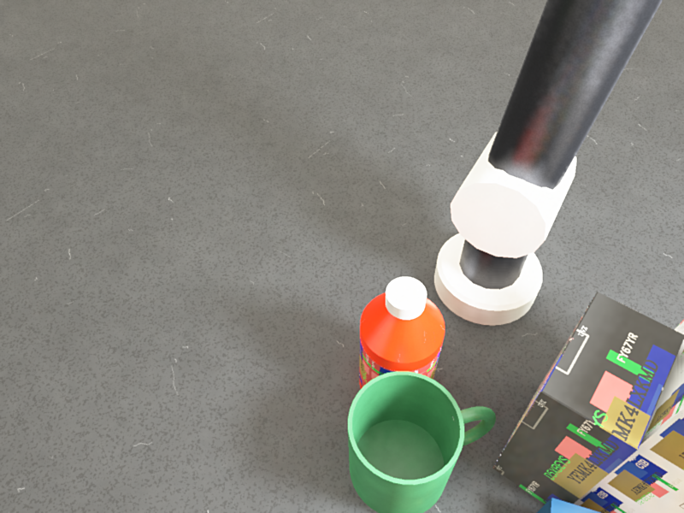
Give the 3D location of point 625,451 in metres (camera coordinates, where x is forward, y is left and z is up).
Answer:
(0.322, -0.172, -0.118)

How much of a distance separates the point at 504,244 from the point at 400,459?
207 mm

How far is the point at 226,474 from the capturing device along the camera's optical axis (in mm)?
459

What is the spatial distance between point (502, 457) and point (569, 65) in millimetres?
302

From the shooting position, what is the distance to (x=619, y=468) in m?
0.357

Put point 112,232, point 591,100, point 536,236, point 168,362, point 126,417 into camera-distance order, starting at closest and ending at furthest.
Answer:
point 591,100 → point 536,236 → point 126,417 → point 168,362 → point 112,232

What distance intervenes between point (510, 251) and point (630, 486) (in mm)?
196

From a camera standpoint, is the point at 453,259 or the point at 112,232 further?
the point at 112,232

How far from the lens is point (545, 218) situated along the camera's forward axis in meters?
0.418

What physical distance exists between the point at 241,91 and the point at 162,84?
130mm

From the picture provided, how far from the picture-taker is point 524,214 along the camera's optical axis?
1.389ft

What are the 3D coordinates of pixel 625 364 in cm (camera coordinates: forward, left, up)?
(34.7, -18.6, -7.1)

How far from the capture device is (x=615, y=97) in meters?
0.792

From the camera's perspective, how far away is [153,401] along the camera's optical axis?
1.649 feet

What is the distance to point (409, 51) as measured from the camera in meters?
0.883

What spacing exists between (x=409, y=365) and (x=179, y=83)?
638mm

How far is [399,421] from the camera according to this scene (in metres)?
0.481

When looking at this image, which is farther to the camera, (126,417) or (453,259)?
(453,259)

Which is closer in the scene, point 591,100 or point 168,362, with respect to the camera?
point 591,100

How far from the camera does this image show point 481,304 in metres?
0.523

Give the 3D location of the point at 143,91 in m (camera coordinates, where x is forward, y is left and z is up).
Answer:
(0.827, 0.310, 0.258)

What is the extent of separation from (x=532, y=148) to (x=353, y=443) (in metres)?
0.253

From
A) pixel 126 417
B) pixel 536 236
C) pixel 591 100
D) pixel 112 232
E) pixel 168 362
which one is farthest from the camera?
pixel 112 232
